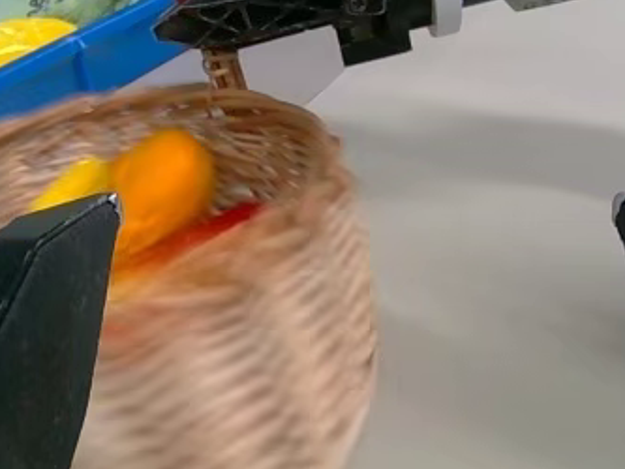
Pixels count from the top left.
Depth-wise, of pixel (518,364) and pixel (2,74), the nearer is pixel (518,364).
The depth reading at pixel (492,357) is 12.3 inches.
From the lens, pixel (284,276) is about 8.5 inches away.
